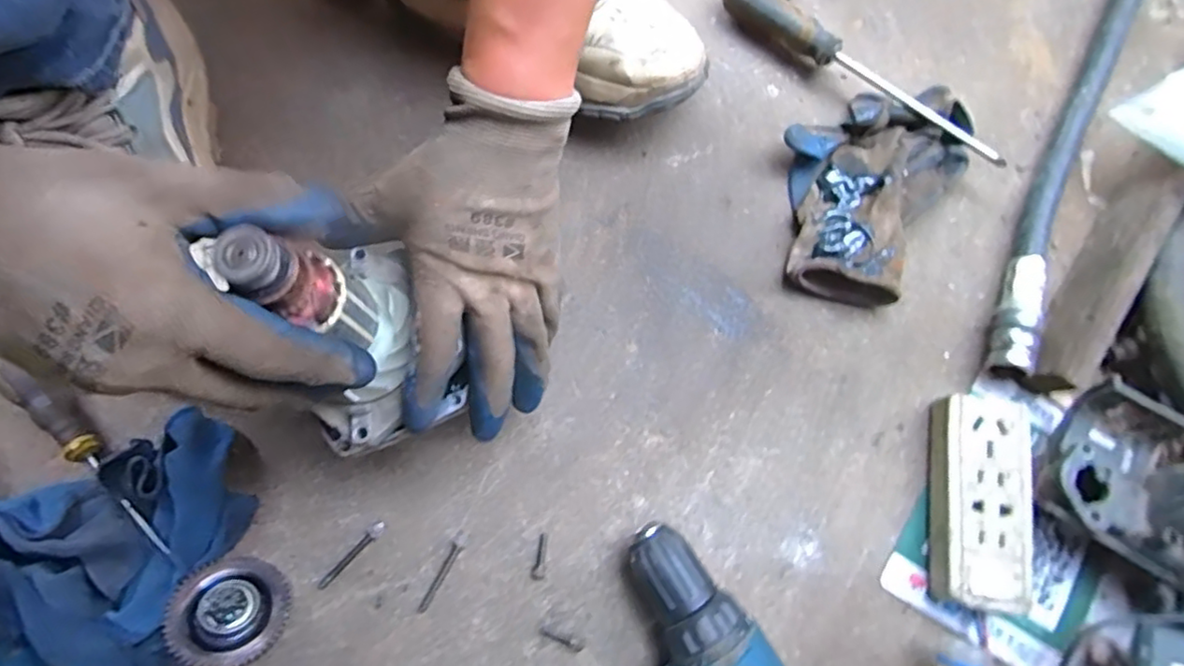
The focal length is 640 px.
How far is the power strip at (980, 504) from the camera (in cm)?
41.4
